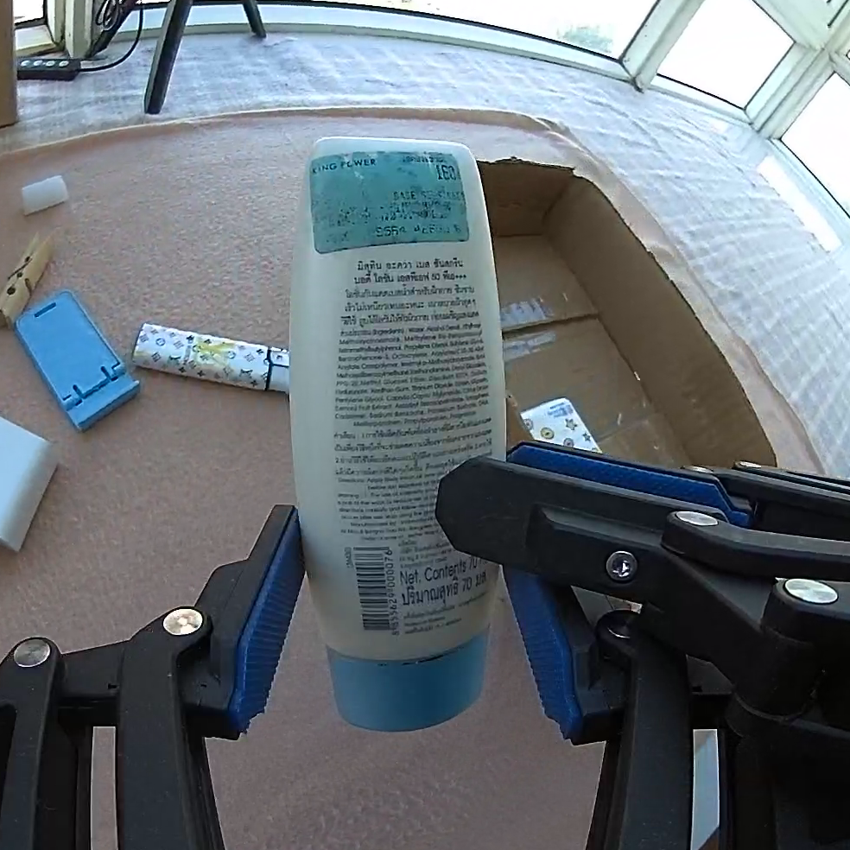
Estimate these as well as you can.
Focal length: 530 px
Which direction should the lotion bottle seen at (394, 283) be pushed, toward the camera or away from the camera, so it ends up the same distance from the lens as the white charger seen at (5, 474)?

away from the camera

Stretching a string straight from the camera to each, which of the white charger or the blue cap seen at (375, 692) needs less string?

the blue cap

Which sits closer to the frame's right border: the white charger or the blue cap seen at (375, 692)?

the blue cap

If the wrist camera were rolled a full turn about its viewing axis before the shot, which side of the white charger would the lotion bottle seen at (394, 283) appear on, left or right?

right

